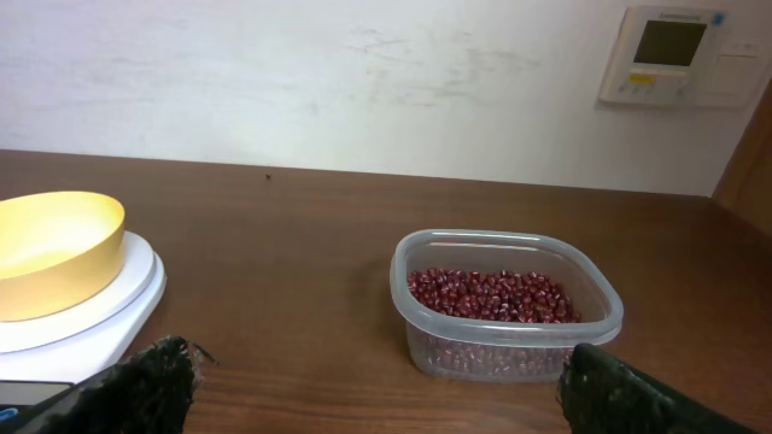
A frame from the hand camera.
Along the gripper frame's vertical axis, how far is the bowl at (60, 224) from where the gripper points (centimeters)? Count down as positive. 7.2
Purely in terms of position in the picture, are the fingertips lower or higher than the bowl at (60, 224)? lower
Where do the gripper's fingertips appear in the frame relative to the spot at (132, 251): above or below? below
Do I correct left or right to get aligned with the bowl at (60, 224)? left
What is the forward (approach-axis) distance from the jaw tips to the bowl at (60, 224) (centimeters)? 22.4
